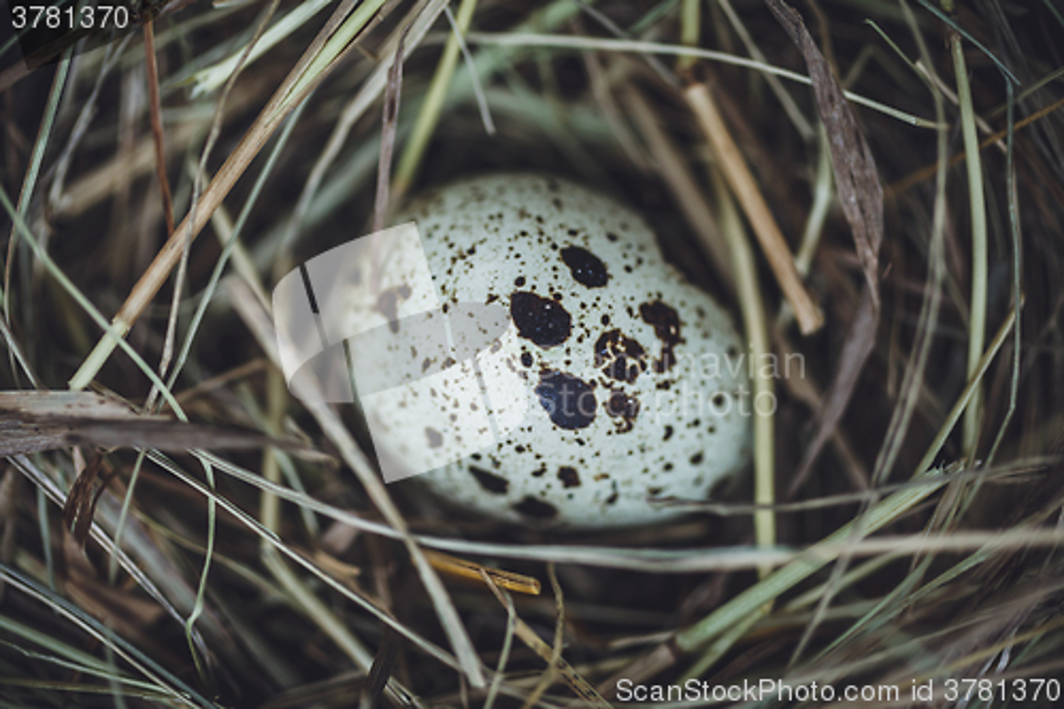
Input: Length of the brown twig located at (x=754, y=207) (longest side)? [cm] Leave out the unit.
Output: 2.2
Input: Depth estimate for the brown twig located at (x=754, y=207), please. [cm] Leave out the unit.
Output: 6.6
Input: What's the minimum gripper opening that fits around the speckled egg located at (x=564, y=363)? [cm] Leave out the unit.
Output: 2.9
